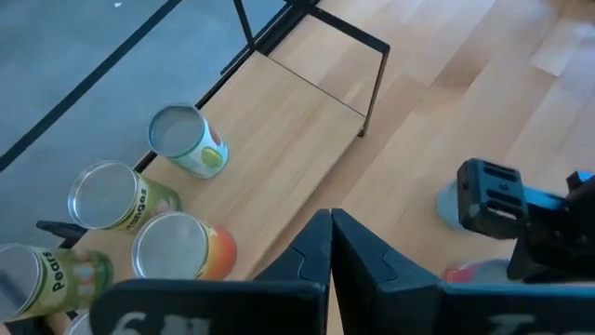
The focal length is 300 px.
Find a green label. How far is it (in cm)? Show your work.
Pixel: (77, 271)
Opposite edges: (66, 310), (69, 250)
Span in the image = √((69 − 66)² + (310 − 250)²) = 60 px
Physical span ≈ 6.1 cm
Depth = focal length × physical span / span in the image = 300 × 6.1 / 60 = 30.5 cm
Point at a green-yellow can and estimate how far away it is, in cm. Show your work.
Pixel: (54, 279)
Opposite edges: (56, 249), (56, 312)
Span in the image = 312 − 249 = 63 px
Physical span ≈ 6.2 cm
Depth = focal length × physical span / span in the image = 300 × 6.2 / 63 = 29.5 cm
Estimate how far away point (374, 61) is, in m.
0.478
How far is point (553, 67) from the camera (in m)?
0.450
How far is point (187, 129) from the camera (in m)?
0.324
